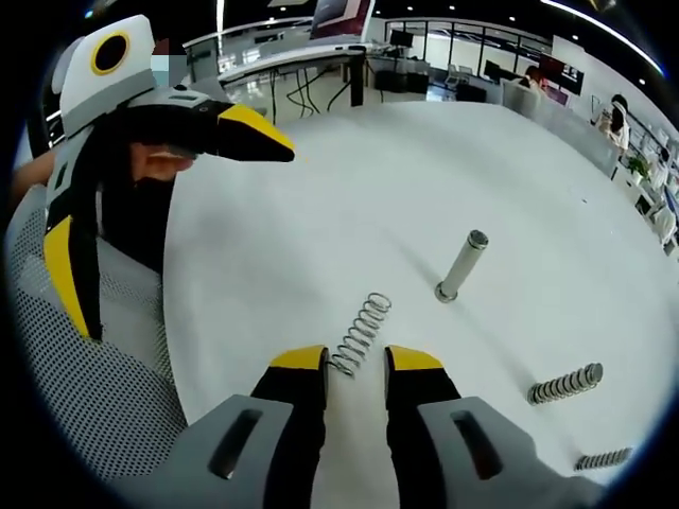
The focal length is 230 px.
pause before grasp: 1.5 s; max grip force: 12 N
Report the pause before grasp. The pause before grasp is 1.5 s.
Determine the physical width of the loose spring @ column 361, row 334. Reply in plain English. The loose spring @ column 361, row 334 measures 17 mm across.
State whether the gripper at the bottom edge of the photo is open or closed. The gripper is open, with a gap between its two fingers.
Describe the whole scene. A gripper with yellow-tipped black fingers is over a white table that holds a few small metal parts, including coiled springs and a plain pin. Another yellow-tipped gripper is at the left, with a person's hand behind it. The background is a bright office with screens, desks and a few people.
distance from the bare pin @ column 462, row 267 to the loose spring @ column 361, row 334? Reply in plain English. The straight-line distance between the bare pin @ column 462, row 267 and the loose spring @ column 361, row 334 is 71 mm.
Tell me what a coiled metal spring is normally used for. It is normally used to store energy and push or pull parts back into place.
